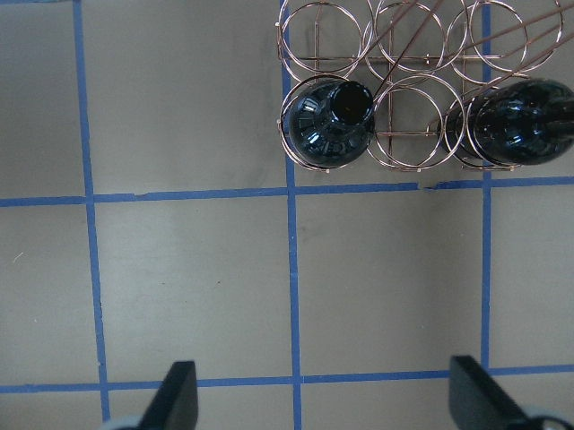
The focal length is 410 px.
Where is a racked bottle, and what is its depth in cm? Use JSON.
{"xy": [332, 121], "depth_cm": 24.8}
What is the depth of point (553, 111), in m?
0.307
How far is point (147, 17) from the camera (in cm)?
48.1
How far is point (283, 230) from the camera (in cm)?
50.6
